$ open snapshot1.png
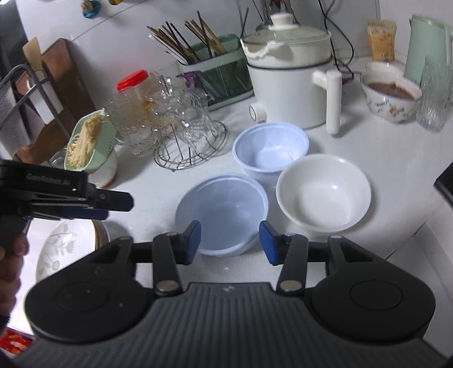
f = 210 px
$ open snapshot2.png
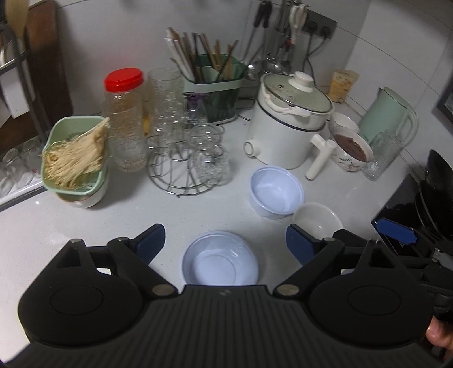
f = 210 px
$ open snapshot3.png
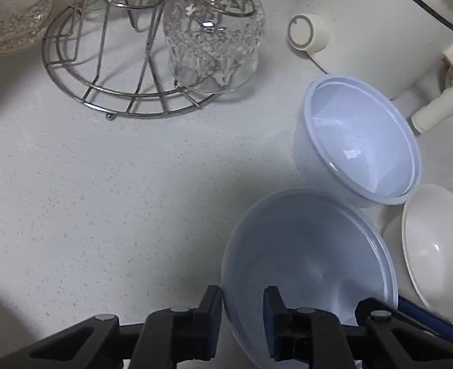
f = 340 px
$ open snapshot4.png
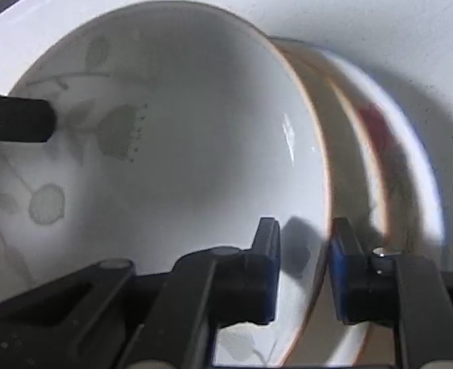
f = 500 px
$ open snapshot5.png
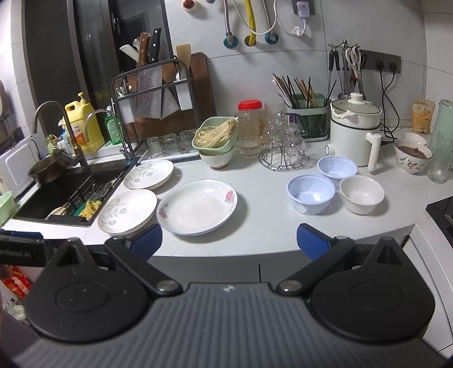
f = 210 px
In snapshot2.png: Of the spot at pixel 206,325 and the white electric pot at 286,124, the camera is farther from the white electric pot at 286,124.
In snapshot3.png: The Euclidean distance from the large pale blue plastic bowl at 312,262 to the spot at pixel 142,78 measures 18.4 cm.
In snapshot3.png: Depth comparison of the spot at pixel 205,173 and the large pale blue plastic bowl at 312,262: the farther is the spot at pixel 205,173.
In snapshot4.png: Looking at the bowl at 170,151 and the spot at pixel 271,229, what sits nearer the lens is the spot at pixel 271,229.
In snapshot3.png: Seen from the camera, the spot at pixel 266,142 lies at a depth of 27.3 cm.
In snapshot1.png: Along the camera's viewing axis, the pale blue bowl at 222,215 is 30.2 cm out.
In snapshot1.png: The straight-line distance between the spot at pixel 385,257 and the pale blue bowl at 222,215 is 23.5 cm.
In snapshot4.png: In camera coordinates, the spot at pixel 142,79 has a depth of 19.5 cm.
